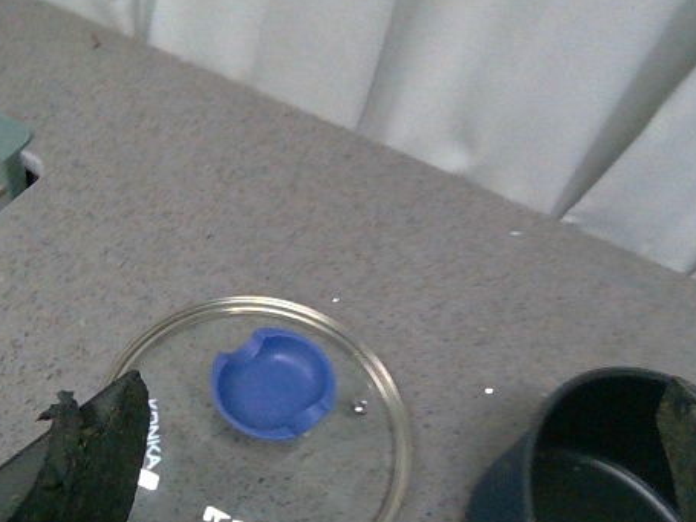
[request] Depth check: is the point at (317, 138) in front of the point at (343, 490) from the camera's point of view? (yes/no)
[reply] No
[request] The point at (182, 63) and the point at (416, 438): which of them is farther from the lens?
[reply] point at (182, 63)
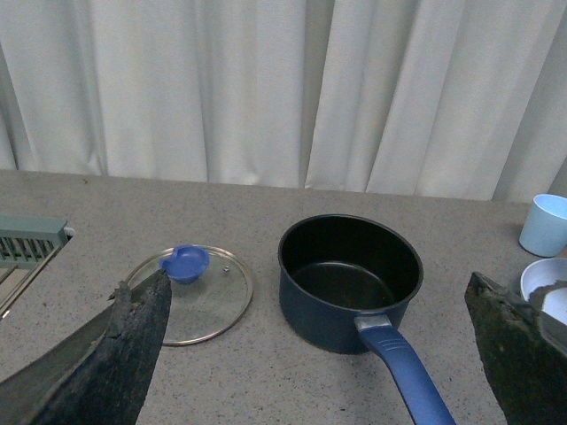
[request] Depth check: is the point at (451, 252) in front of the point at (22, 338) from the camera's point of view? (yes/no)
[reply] No
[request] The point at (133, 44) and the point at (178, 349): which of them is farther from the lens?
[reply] point at (133, 44)
